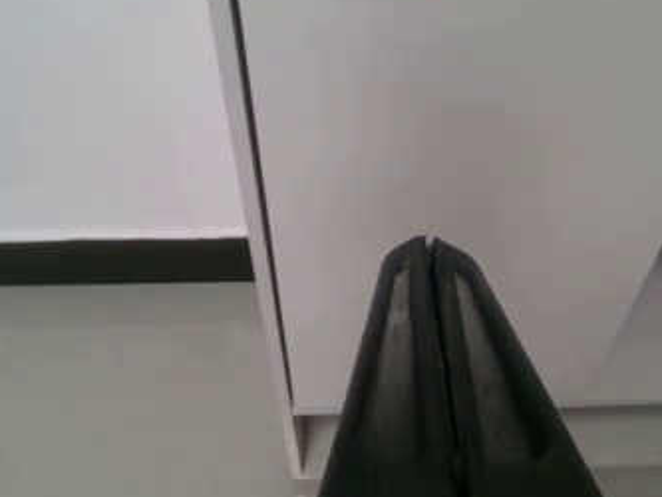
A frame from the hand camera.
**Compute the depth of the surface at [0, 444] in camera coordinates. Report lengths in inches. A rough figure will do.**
23

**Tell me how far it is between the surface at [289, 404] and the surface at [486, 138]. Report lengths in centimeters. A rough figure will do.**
24

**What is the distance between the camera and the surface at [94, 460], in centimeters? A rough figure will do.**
57

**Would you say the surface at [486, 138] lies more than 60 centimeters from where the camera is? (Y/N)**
N

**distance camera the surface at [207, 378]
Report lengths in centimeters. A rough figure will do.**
62

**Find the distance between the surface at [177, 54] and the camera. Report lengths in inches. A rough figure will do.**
20

